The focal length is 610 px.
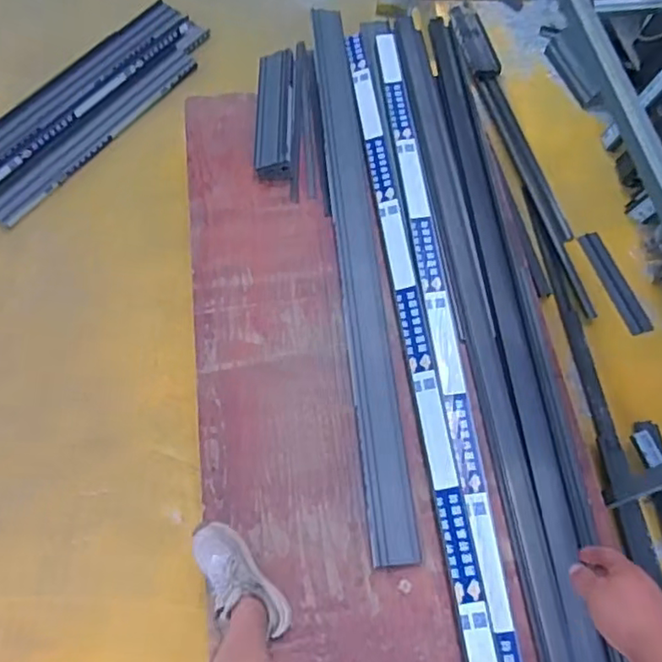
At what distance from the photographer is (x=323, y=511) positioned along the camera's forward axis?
4.623 feet

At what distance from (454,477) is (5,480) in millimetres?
1182

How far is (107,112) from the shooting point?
2068 mm

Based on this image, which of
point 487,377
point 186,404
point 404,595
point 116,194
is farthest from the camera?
point 116,194

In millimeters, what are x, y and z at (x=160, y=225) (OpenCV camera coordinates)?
(-525, -327, 1900)

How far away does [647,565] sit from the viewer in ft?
4.954

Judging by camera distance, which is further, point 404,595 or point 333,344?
point 333,344

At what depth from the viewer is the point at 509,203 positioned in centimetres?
177.4

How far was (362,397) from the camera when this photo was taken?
149.1 centimetres

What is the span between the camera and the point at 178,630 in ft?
4.928

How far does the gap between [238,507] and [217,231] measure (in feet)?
2.481

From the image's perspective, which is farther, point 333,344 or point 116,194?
point 116,194

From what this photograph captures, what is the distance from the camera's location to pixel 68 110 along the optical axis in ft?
6.729

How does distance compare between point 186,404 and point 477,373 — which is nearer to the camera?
point 477,373

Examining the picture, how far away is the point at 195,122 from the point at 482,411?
119.0 centimetres

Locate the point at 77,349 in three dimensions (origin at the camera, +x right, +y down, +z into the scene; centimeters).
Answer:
(-73.7, 5.2, 180.0)

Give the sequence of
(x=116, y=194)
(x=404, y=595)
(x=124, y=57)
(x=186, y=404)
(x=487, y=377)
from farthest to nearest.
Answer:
(x=124, y=57) → (x=116, y=194) → (x=186, y=404) → (x=487, y=377) → (x=404, y=595)

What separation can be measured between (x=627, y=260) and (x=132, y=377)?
5.067ft

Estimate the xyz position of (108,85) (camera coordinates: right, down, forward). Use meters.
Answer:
(-0.760, -0.842, 2.097)

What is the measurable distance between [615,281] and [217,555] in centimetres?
140.9

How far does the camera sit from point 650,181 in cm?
111.1

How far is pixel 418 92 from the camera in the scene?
1.883 metres

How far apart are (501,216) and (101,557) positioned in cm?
138.2
